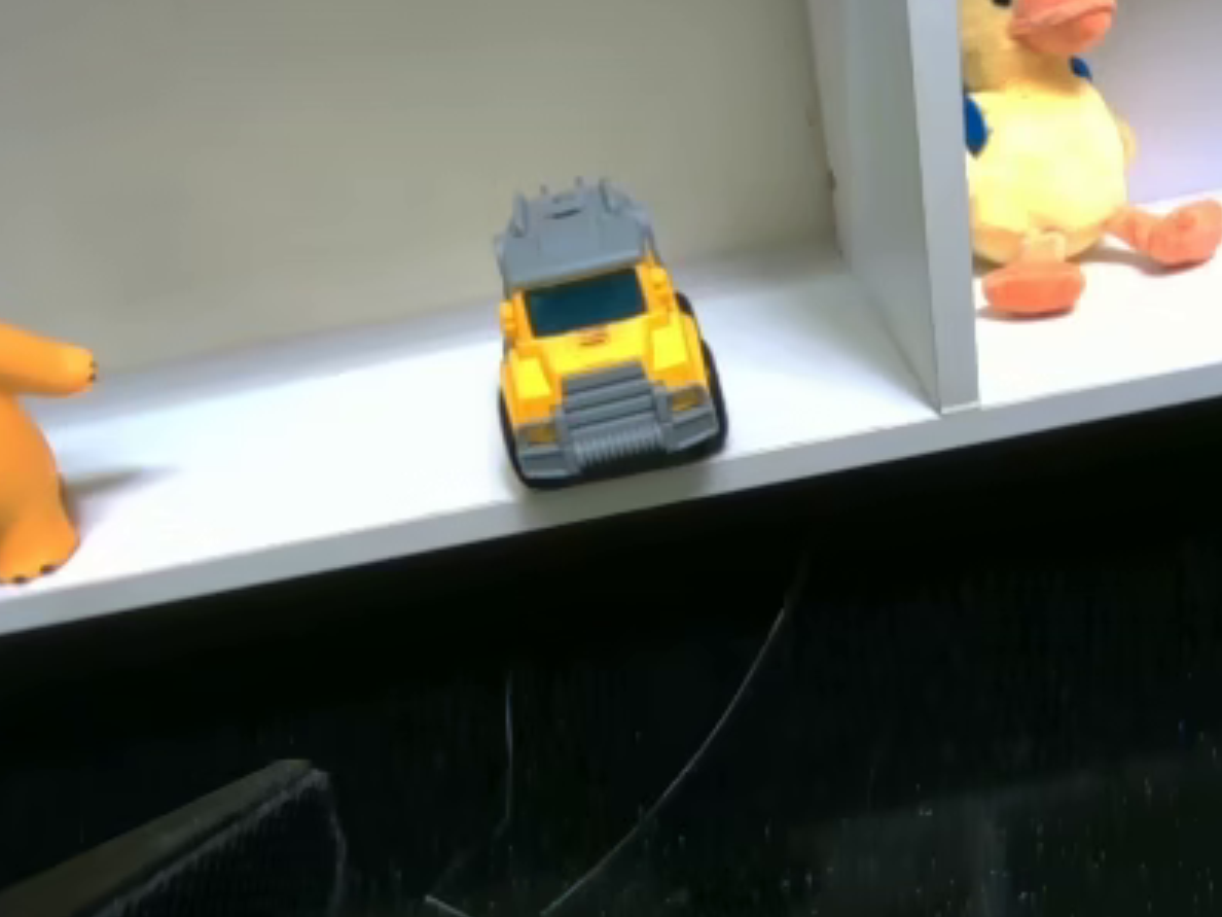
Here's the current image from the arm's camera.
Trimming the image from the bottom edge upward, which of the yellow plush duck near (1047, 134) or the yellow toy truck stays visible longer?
The yellow plush duck
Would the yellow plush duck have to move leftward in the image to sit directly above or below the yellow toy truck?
Yes
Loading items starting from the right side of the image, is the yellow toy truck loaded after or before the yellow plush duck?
After
